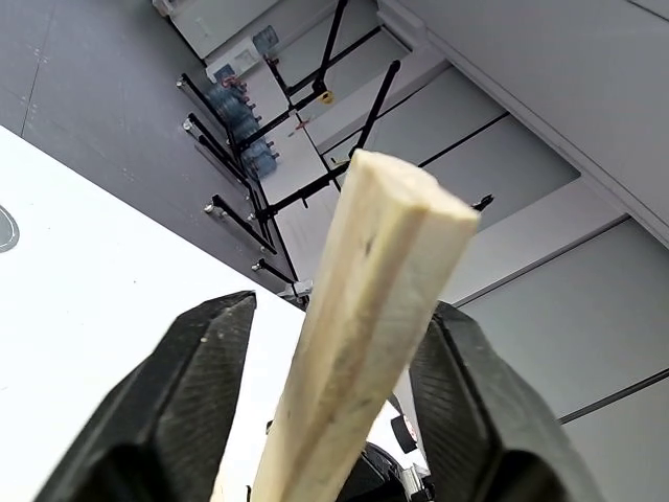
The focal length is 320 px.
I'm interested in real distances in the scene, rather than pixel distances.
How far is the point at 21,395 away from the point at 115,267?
0.554 ft

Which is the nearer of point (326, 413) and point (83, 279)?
point (326, 413)

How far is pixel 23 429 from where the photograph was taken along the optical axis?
20.9 centimetres

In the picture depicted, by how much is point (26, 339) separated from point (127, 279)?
0.129m

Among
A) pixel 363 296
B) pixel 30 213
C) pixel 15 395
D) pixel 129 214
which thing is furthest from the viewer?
pixel 129 214

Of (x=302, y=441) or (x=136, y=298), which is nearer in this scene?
(x=302, y=441)

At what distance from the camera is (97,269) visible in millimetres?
334

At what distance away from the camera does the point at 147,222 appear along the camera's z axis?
449 millimetres

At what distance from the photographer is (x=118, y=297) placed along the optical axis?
0.341 meters

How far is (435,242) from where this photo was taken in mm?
57

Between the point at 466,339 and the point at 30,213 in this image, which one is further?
the point at 30,213

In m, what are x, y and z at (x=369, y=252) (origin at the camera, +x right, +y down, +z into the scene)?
(0.007, -0.004, 0.062)

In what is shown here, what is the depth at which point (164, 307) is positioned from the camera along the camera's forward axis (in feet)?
1.292

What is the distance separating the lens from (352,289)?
65mm

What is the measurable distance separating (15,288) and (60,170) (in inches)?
6.81

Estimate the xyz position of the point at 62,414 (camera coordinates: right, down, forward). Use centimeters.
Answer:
(-20.4, 10.5, 23.6)

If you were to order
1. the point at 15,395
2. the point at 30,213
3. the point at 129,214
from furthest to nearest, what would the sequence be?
the point at 129,214, the point at 30,213, the point at 15,395

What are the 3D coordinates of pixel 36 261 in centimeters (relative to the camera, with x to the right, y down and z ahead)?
(-26.4, -1.1, 27.8)

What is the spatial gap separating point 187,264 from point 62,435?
0.291 meters

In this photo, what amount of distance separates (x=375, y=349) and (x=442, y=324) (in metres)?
0.019

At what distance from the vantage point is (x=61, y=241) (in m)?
0.312

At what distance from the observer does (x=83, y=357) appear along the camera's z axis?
0.273 m
